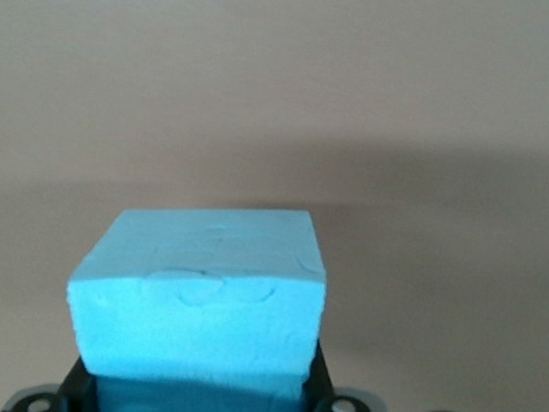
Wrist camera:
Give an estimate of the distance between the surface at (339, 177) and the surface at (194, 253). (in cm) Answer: Approximately 13.4 cm
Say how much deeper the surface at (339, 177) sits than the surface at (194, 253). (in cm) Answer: Approximately 12.0 cm
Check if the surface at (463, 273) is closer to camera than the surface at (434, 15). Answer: Nope
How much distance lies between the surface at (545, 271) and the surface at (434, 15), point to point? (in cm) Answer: Approximately 13.9 cm
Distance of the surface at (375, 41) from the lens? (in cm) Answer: Approximately 24.2 cm
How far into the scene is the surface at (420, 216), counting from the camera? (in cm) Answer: Approximately 26.8 cm
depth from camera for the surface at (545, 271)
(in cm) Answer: Approximately 27.5 cm
